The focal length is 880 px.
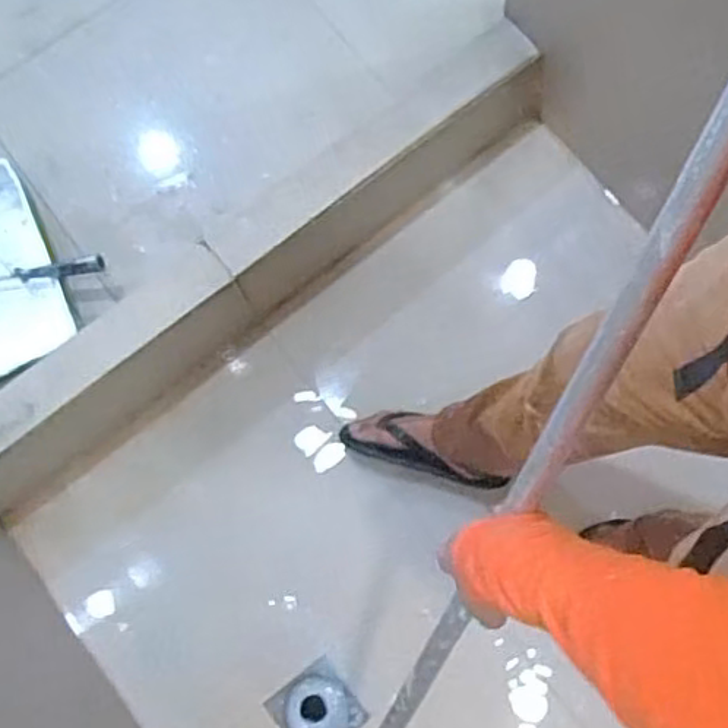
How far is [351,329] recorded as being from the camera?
1.439m

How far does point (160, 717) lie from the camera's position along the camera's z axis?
1.271 m

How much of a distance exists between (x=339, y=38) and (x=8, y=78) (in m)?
0.589

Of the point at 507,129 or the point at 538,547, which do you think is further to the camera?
the point at 507,129

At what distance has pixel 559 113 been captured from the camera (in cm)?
139.9

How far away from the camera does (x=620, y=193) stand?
4.715 feet

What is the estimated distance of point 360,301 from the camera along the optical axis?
145.0 centimetres

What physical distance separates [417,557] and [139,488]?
44.3 cm

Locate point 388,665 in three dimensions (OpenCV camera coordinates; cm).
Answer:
(3.6, 45.2, 128.7)

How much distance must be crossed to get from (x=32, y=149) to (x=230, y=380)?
536mm

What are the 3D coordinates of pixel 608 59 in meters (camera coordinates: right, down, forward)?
(0.385, -0.477, 1.402)

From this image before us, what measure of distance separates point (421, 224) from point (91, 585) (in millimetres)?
770

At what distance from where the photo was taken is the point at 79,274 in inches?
56.26

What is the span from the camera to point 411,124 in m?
1.351

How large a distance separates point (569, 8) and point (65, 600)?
1199 mm

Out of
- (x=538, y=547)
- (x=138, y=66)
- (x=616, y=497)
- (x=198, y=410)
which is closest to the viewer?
(x=538, y=547)

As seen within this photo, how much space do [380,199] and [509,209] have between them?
0.220 meters

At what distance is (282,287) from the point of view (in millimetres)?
1401

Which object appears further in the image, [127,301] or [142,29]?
[142,29]

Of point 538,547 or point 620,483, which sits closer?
point 538,547

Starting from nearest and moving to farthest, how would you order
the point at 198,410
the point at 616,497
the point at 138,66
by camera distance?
1. the point at 616,497
2. the point at 198,410
3. the point at 138,66

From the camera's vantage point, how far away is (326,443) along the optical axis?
1.380m

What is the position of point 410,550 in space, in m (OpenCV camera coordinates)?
(0.070, 0.285, 1.325)
